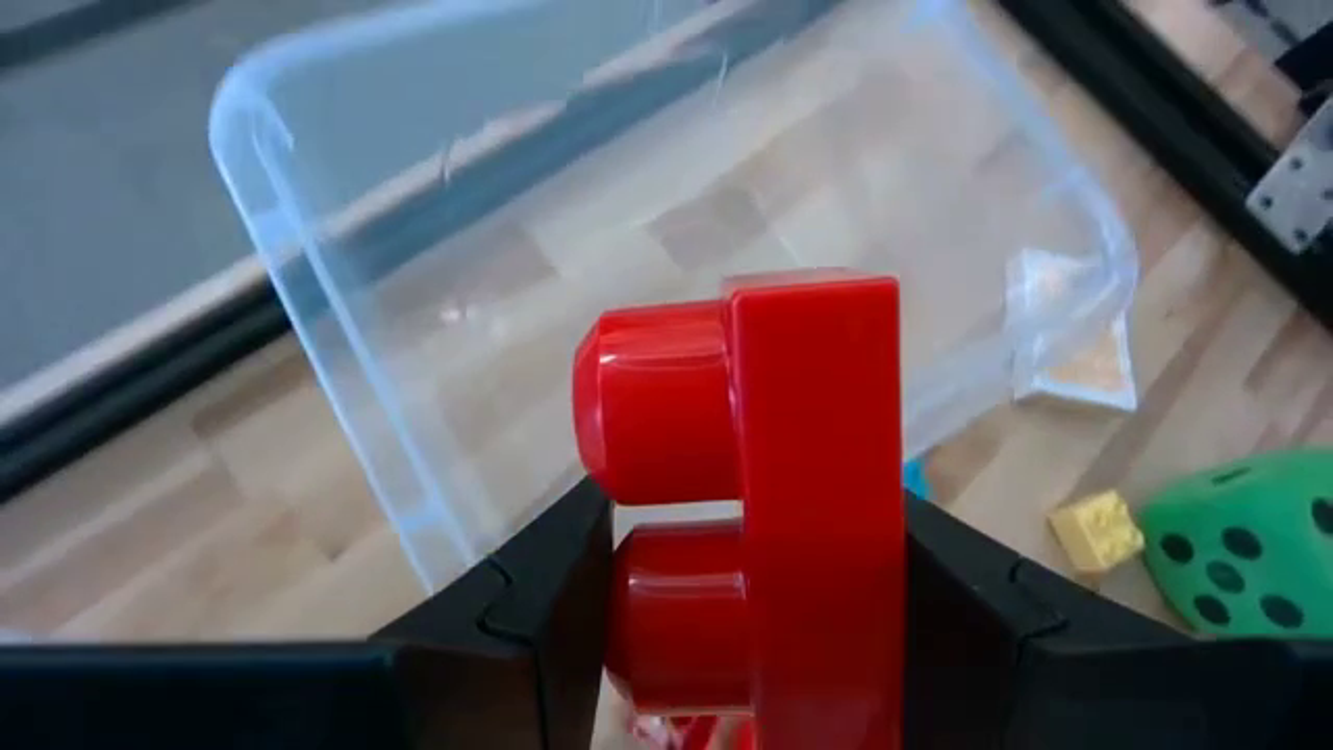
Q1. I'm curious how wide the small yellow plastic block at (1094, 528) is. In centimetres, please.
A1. I'd put it at 3.8 centimetres.

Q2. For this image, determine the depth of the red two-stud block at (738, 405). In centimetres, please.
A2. I'd say 7.6 centimetres.

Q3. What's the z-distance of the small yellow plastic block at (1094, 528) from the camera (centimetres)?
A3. Somewhere near 34.6 centimetres.

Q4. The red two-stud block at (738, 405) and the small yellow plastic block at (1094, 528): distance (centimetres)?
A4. It's about 35.0 centimetres.

